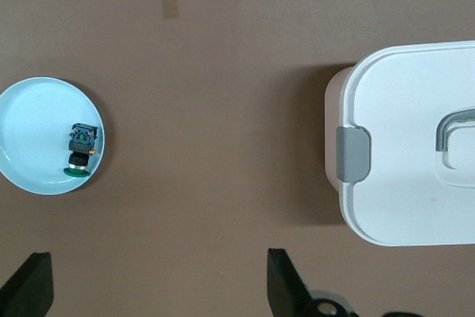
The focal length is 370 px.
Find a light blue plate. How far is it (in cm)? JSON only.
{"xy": [33, 117], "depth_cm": 57.5}
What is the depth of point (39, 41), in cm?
56.1
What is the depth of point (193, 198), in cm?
58.9
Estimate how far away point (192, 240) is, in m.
0.599
